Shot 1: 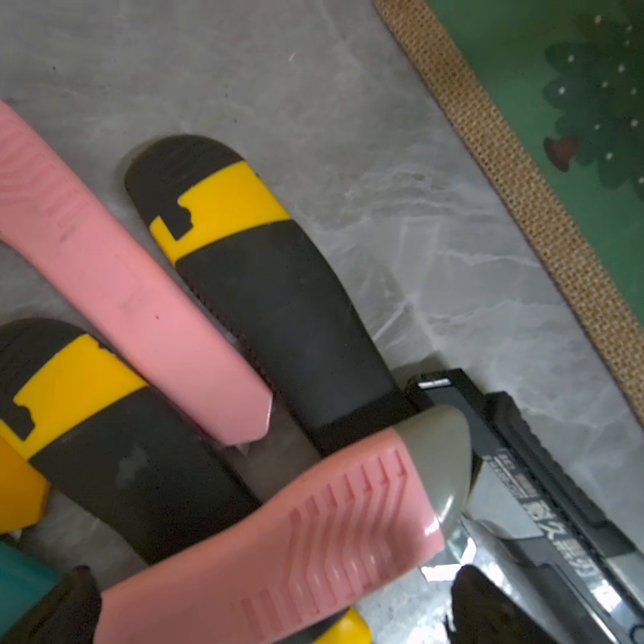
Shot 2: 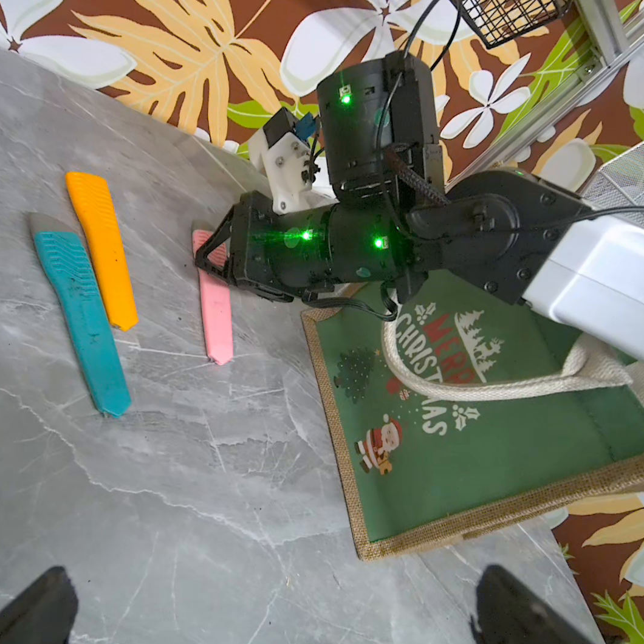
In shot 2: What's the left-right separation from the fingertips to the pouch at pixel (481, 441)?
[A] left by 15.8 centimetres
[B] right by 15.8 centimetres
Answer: B
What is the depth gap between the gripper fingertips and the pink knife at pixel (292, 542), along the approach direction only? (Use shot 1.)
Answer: 1.5 centimetres
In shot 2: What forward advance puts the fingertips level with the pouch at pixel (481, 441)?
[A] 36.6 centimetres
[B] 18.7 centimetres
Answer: B
